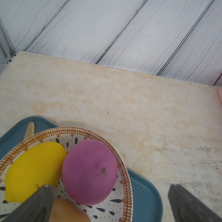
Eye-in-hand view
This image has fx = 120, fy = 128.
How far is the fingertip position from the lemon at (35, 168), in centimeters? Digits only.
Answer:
12.0
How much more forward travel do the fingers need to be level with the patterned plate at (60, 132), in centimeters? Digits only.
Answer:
12.4
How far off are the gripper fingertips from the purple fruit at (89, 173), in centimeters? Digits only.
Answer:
6.5
